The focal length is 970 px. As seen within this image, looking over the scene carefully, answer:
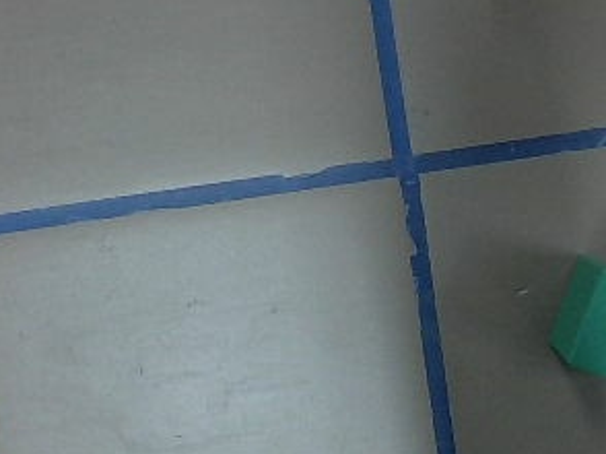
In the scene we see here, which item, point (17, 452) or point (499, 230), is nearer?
point (499, 230)

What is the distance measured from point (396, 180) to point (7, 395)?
0.748 ft

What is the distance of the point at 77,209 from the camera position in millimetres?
494

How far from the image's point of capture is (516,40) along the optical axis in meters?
0.468

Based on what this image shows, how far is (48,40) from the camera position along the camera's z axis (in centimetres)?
48.1

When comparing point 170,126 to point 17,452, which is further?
point 17,452

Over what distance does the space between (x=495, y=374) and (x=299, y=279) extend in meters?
0.113

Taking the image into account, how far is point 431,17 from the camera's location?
46.9 centimetres

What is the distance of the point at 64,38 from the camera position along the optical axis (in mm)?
481

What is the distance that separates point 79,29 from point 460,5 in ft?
0.608

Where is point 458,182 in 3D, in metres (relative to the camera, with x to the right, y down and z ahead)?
(0.078, -0.022, 0.481)

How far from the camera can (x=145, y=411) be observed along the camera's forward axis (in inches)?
20.02

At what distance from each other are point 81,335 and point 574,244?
255 millimetres

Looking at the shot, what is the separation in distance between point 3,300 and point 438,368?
0.223 meters

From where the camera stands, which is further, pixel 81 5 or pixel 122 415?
pixel 122 415

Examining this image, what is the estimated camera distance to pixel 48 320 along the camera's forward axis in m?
0.504

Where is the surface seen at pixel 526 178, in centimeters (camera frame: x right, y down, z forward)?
(11.3, -2.4, 47.8)

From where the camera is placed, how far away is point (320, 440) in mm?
506

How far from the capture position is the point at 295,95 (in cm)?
47.9

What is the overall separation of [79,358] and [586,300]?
0.841 feet

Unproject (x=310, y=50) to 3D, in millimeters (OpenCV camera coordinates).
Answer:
(4, -86, 475)
